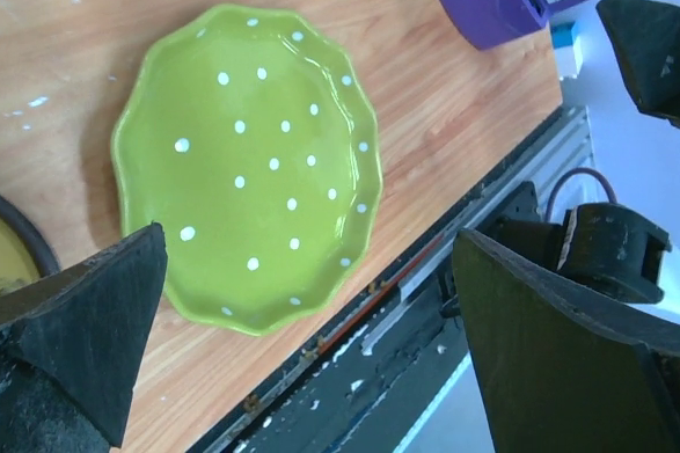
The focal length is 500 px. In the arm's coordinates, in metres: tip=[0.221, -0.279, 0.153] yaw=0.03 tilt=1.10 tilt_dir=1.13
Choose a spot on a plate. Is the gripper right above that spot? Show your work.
Plate: pixel (248, 151)
Where the gripper would land: (117, 215)
Gap right in the image ≈ 0.075 m
Gap up in the image ≈ 0.038 m
Image right, in the arm's axes = (cos(yaw), sin(yaw)) = (cos(0.03), sin(0.03)) = (1.000, 0.030)
Image up, in the arm's axes = (-sin(yaw), cos(yaw)) = (-0.030, 1.000)
Move = gap right × image right + gap up × image up = 0.075 × (1.000, 0.030) + 0.038 × (-0.030, 1.000) = (0.074, 0.040) m
Target = tip + move = (0.221, -0.279) + (0.074, 0.040) = (0.295, -0.239) m
Length of the move = √(0.074² + 0.040²) = 0.084 m
Lined up (within 0.02 m)? 0.084 ≥ 0.02, so no
